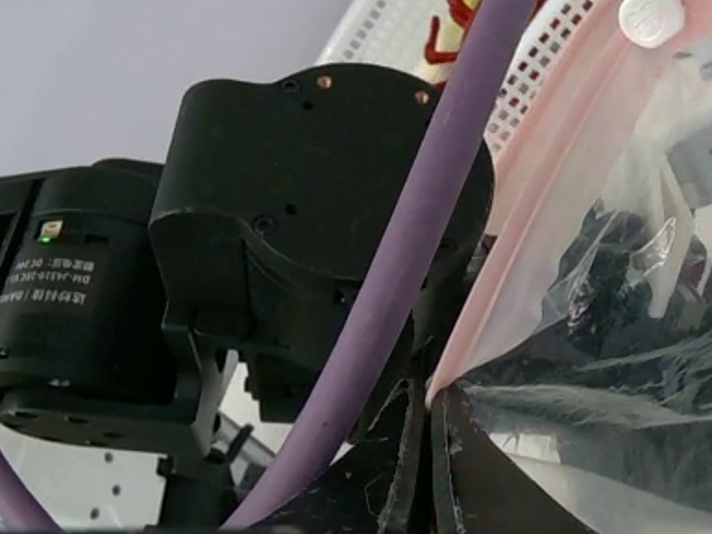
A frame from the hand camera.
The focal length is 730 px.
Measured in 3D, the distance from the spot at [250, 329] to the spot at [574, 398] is 83 mm.
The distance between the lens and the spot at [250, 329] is 182 mm.
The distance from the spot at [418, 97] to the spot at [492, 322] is 51 mm.
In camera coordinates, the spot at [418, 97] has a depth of 156 mm.
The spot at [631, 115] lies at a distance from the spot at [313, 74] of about 87 mm.
